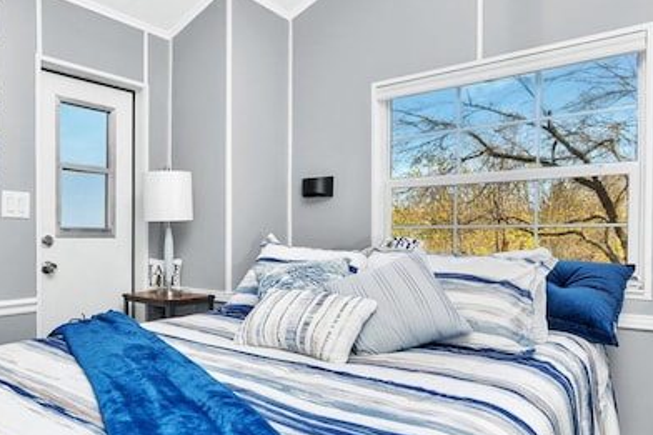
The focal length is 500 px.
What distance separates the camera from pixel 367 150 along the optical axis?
9.83 ft

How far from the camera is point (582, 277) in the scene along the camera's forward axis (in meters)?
2.15

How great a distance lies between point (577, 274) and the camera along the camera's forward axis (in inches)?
85.7

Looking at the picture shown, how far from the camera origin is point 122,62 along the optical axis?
3.04m

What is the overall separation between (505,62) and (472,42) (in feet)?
0.68

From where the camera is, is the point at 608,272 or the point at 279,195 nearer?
the point at 608,272

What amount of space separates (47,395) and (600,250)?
2.33m

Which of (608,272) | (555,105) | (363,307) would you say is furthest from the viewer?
(555,105)

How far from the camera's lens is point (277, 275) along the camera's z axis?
2.22m

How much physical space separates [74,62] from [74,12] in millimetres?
278

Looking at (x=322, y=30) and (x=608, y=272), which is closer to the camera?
(x=608, y=272)

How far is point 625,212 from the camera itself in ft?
7.70

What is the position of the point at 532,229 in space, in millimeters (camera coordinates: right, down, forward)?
(1011, 64, 2583)

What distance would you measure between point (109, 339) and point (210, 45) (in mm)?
2115

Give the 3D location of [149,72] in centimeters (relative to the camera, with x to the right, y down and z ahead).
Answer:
(-115, -93, 320)

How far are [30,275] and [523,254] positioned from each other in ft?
7.95

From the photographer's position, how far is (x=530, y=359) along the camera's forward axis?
165cm

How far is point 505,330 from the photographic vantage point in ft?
5.89

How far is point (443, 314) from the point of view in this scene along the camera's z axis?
176 centimetres

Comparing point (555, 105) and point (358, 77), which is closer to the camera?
point (555, 105)

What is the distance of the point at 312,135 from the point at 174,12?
45.9 inches

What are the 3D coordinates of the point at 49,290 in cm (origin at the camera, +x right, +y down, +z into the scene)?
(-156, 41, 268)

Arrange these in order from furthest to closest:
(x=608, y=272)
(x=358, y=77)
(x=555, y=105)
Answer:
(x=358, y=77) > (x=555, y=105) > (x=608, y=272)
